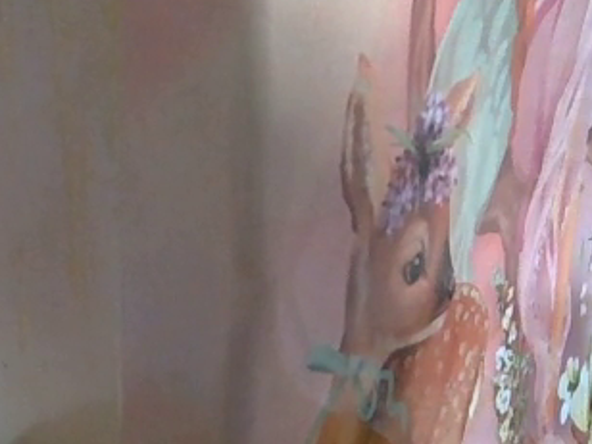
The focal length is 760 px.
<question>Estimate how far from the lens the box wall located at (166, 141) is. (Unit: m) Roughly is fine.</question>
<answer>0.06</answer>
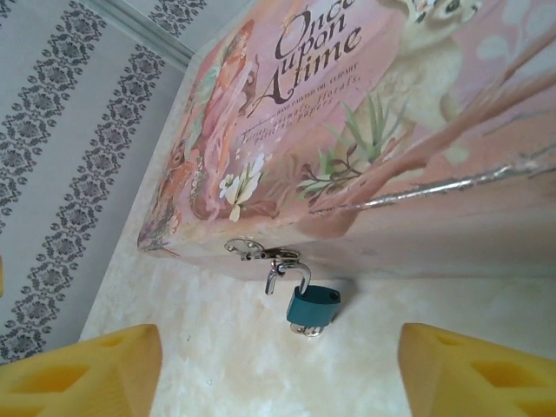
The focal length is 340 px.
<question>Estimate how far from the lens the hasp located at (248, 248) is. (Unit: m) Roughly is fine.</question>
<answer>0.15</answer>
